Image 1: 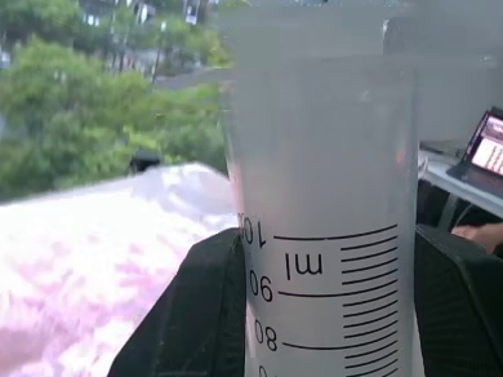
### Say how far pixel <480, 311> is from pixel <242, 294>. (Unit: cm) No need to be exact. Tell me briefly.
Going straight from pixel <480, 311> to pixel <242, 294> covers 4 cm.

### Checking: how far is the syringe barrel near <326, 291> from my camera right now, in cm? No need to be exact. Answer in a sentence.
The syringe barrel near <326, 291> is at a depth of 9 cm.

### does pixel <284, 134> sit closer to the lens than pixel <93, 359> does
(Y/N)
Y

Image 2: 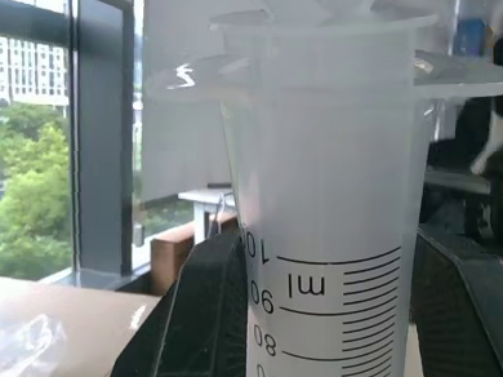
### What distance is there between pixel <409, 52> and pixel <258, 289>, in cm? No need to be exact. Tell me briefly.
Pixel <409, 52> and pixel <258, 289> are 5 cm apart.

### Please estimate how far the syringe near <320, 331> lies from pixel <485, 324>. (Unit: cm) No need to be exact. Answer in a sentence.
The distance separating the syringe near <320, 331> and pixel <485, 324> is roughly 3 cm.

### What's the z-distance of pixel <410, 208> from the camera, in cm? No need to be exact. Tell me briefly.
In camera coordinates, pixel <410, 208> has a depth of 8 cm.

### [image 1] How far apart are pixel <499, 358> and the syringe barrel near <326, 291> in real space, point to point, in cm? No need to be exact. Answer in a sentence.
The segment joining pixel <499, 358> and the syringe barrel near <326, 291> has a length of 3 cm.

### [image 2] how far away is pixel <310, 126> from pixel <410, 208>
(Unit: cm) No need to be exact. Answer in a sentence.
Pixel <310, 126> lies at a distance from pixel <410, 208> of about 2 cm.

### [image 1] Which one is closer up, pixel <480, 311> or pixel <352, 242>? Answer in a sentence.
Between pixel <352, 242> and pixel <480, 311>, the nearer to the camera turns out to be pixel <480, 311>.

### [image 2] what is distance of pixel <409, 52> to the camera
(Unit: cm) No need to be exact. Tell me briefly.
The range from the camera to pixel <409, 52> is 8 cm.

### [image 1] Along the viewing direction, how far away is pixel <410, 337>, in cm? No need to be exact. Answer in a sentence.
Relative to the camera, pixel <410, 337> sits at a depth of 10 cm.

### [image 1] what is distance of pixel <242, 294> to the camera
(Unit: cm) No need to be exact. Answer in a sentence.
From the look of it, pixel <242, 294> is 9 cm from the camera.

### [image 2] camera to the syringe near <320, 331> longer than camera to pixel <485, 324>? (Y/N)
Y

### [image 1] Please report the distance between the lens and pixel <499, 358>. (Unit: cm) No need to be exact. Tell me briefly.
The depth of pixel <499, 358> is 6 cm.

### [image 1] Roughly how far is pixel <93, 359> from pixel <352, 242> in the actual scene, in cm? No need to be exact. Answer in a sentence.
In the real scene, pixel <93, 359> and pixel <352, 242> are separated by 35 cm, point to point.

